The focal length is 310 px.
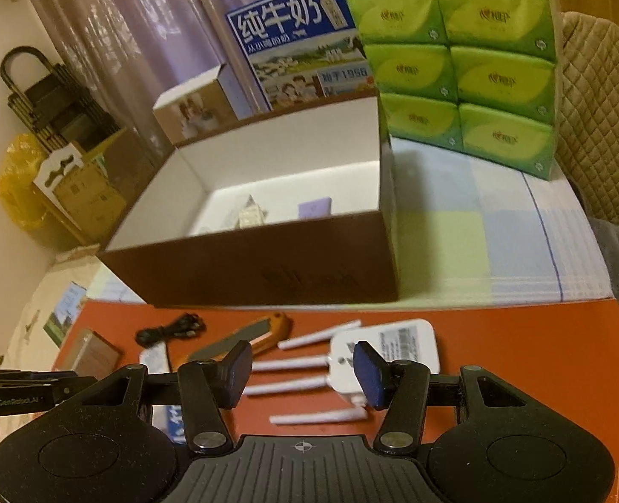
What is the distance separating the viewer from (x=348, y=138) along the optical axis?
1.415ft

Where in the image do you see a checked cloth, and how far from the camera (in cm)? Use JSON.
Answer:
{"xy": [494, 241], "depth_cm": 30.1}

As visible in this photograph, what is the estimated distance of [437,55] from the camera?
0.314m

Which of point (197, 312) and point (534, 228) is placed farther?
point (197, 312)

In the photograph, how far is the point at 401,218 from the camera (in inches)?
14.42

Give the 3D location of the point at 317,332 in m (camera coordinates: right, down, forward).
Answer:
(0.008, 0.078, 0.303)

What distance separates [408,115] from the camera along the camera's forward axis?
0.426 metres

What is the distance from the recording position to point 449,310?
27.5 centimetres

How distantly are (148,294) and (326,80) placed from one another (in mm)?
430

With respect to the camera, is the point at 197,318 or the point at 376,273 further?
the point at 197,318

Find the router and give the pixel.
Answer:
[388,352]

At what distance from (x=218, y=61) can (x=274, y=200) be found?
48.11 inches

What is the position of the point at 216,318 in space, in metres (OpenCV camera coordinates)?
(-0.111, 0.079, 0.363)

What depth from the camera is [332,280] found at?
285 millimetres

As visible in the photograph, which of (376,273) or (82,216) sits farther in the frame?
(82,216)

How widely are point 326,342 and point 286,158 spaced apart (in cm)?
29.6

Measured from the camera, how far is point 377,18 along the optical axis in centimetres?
32.4

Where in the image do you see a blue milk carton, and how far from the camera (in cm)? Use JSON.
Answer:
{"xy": [299, 49], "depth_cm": 44.6}

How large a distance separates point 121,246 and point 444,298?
1.280ft

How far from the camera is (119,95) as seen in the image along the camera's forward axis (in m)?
1.457

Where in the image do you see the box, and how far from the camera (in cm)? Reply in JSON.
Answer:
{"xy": [260, 270], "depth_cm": 29.1}
